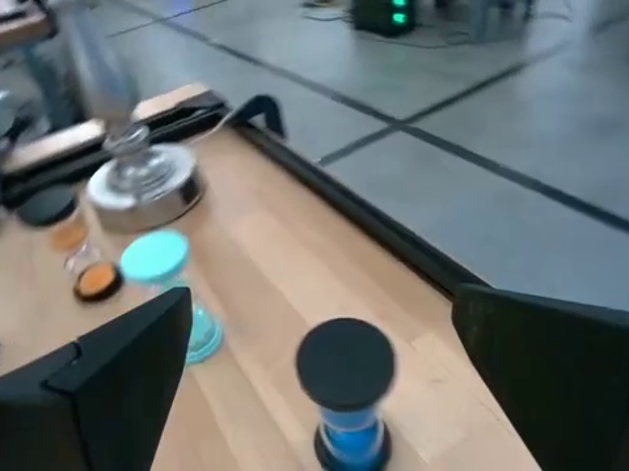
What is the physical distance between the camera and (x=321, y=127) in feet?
7.700

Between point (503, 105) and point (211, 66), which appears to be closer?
point (503, 105)

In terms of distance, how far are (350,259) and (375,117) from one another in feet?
6.963

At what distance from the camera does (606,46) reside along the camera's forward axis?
2665 millimetres

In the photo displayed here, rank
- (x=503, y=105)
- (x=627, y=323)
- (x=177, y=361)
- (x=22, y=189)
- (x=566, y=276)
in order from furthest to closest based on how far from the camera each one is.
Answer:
1. (x=503, y=105)
2. (x=566, y=276)
3. (x=22, y=189)
4. (x=177, y=361)
5. (x=627, y=323)

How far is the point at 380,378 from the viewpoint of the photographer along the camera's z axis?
18.9 cm

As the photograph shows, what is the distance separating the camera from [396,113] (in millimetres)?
2359

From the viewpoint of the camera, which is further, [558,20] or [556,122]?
[558,20]

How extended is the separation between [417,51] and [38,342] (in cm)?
311.3

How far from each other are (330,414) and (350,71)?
294.1 centimetres

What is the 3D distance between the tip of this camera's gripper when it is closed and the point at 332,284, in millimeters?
254

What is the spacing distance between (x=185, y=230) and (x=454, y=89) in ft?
7.893

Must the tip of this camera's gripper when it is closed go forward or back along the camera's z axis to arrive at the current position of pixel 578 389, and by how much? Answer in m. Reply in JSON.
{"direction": "back", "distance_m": 0.038}

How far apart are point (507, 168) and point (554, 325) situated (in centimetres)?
198.5

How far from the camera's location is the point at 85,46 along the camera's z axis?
36.9 centimetres

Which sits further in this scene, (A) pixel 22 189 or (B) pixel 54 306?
(A) pixel 22 189

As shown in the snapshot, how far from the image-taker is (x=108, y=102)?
39.3cm

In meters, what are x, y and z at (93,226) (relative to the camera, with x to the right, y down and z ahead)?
(-0.248, -0.010, 0.463)

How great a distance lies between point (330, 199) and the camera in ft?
1.438

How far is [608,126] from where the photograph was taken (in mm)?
2029

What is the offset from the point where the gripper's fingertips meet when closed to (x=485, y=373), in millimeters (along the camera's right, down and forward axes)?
(34, 13, -12)

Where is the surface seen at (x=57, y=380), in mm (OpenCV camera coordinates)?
(-37, 21, 59)

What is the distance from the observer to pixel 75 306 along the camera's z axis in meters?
0.375

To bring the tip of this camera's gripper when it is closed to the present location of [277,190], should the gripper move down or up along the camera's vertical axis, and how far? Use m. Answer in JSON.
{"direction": "up", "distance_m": 0.068}

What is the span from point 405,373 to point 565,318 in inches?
9.12

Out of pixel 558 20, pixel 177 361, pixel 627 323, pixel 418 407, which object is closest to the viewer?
pixel 627 323

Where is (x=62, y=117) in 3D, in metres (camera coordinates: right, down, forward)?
(-1.227, -0.577, 1.989)
